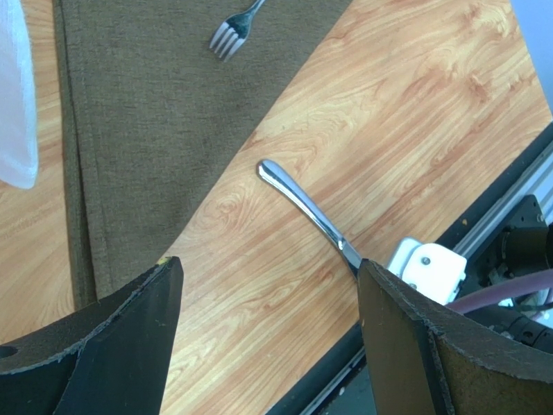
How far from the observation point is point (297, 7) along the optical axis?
429mm

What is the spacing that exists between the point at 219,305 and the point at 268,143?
147mm

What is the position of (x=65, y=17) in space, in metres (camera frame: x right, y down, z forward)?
(-0.149, -0.135, 0.316)

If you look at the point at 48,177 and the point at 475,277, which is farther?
the point at 475,277

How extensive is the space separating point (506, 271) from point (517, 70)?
0.295 metres

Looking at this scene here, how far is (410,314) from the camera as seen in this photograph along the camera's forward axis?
95 millimetres

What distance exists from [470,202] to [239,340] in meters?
0.351

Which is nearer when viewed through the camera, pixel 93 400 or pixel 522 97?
pixel 93 400

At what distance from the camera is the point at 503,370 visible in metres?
0.063

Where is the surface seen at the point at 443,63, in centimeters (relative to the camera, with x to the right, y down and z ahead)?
(20.5, -17.7, 55.5)

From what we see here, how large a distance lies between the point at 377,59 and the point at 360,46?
26mm

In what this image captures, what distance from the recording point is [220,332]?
36.2 centimetres

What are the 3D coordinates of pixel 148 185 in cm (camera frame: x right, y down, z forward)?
(-9.6, -1.6, 33.6)

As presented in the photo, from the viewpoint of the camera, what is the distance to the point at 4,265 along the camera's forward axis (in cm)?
28.4

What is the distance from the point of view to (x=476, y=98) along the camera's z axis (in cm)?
58.5

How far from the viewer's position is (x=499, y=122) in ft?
2.006

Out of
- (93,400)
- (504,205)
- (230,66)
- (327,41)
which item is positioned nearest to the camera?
(93,400)

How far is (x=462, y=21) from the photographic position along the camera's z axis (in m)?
0.584

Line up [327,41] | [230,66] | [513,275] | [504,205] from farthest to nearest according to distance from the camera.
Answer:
[504,205] → [513,275] → [327,41] → [230,66]

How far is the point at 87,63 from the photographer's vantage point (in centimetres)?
32.1

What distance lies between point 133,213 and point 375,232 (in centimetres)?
24.9

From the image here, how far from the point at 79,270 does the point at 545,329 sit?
0.328 metres

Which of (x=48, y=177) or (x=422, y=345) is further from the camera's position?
(x=48, y=177)
